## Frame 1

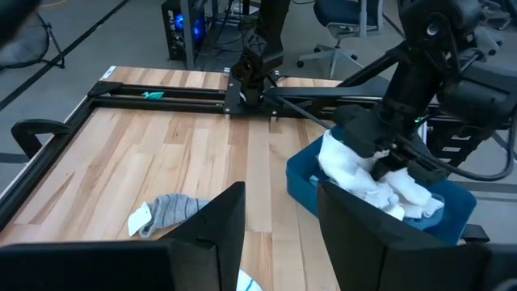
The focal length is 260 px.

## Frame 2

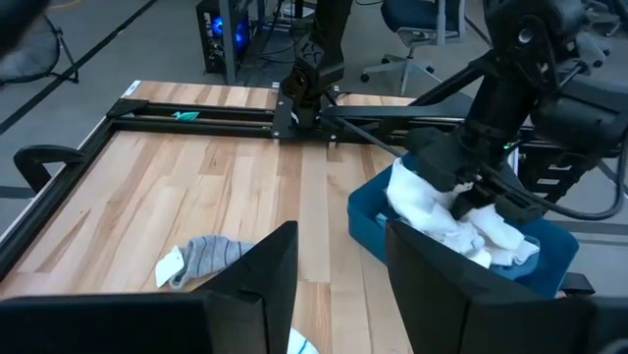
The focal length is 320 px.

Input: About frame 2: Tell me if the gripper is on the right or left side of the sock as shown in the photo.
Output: left
